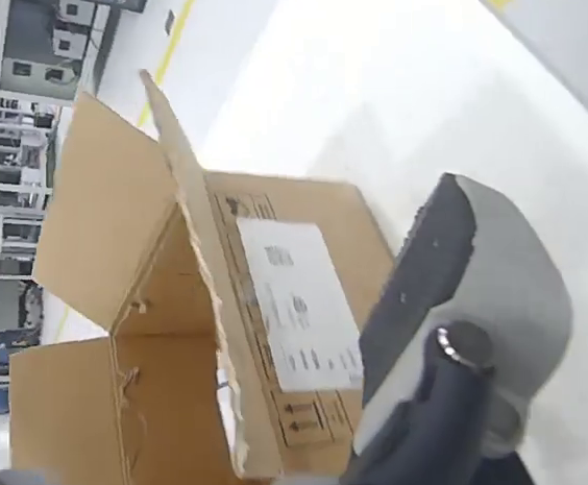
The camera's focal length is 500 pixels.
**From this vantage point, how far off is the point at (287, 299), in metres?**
I'd estimate 0.366 metres.

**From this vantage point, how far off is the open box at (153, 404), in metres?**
I'd estimate 0.561 metres.

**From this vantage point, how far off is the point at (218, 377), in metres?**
I'd estimate 0.604 metres.

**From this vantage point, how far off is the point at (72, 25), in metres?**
I'd estimate 3.141 metres.

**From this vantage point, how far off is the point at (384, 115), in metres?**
I'd estimate 0.447 metres.

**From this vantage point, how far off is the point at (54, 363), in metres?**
I'd estimate 0.550 metres.

